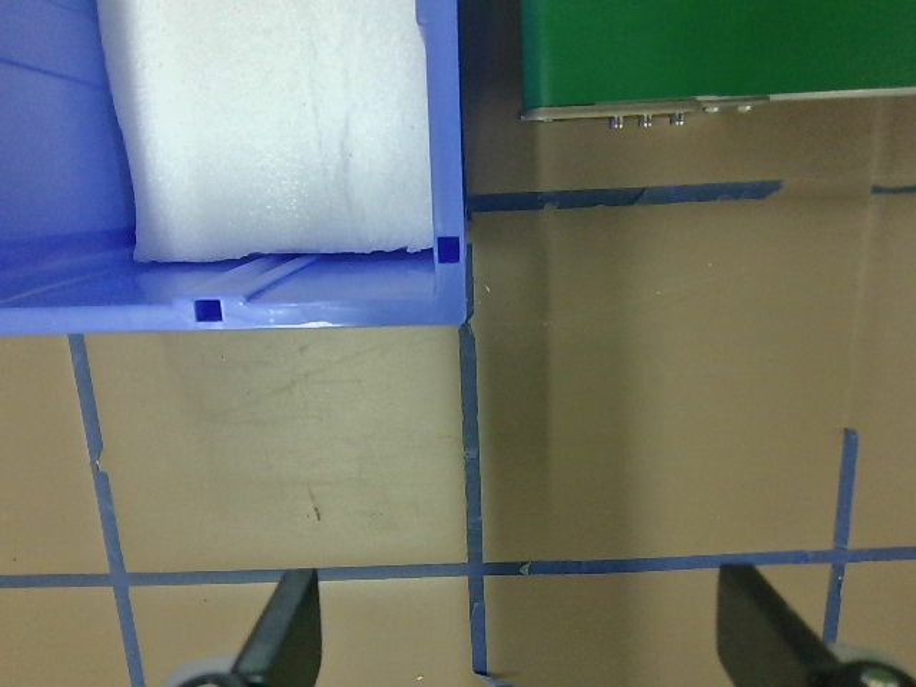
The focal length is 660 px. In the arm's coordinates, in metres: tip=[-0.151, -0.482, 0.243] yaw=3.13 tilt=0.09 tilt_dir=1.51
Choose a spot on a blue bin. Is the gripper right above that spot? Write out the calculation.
Blue bin: at (72, 278)
Where the gripper would land: (486, 358)
Offset right in the image ≈ -0.198 m
Offset up in the image ≈ 0.061 m
Image right, in the arm's axes = (cos(yaw), sin(yaw)) = (cos(3.13), sin(3.13)) = (-1.000, 0.012)
Image up, in the arm's axes = (-sin(yaw), cos(yaw)) = (-0.012, -1.000)
Move = offset right × image right + offset up × image up = -0.198 × (-1.000, 0.012) + 0.061 × (-0.012, -1.000) = (0.197, -0.063) m
New position = tip + move = (-0.151, -0.482) + (0.197, -0.063) = (0.046, -0.545) m
Distance to move = √(0.197² + (-0.063)²) = 0.207 m
Lined up (within 0.02 m)? 0.207 ≥ 0.02, so no
